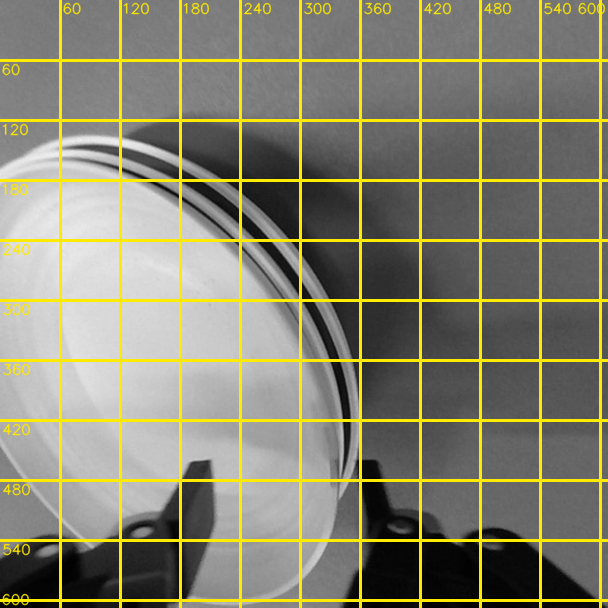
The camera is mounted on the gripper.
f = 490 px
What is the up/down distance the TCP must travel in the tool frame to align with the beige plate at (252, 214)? 9.0 centimetres up
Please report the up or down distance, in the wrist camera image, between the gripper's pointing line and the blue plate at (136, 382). 1.7 centimetres up
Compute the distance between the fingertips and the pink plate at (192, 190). roughly 10.0 centimetres
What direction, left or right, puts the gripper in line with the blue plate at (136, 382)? left
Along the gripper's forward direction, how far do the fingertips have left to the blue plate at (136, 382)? roughly 6.8 centimetres
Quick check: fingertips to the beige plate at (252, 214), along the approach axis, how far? roughly 0.7 centimetres
